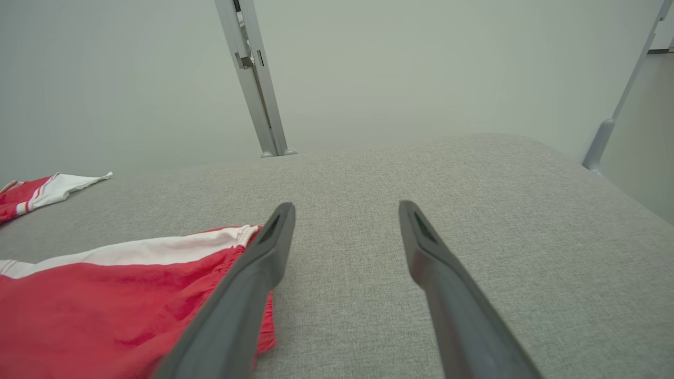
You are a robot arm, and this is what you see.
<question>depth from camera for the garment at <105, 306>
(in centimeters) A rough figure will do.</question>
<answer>Somewhere near 20 centimetres.</answer>
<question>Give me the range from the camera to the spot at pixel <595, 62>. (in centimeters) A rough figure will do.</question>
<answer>The camera is 62 centimetres from the spot at pixel <595, 62>.</answer>
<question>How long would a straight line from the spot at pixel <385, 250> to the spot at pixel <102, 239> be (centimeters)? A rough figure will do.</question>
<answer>Looks like 33 centimetres.</answer>
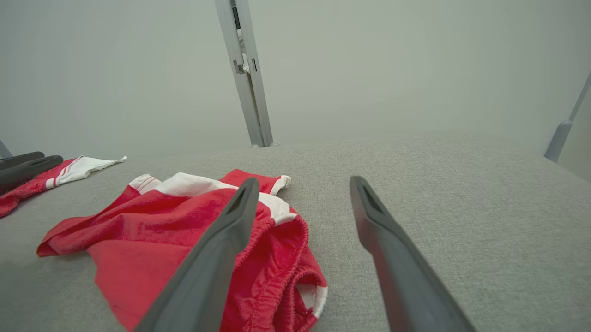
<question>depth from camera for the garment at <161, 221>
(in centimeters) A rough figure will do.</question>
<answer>Somewhere near 22 centimetres.</answer>
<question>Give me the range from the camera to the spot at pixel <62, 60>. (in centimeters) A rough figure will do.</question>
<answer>The camera is 64 centimetres from the spot at pixel <62, 60>.</answer>
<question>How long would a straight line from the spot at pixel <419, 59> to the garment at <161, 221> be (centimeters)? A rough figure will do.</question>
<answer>Looks like 70 centimetres.</answer>
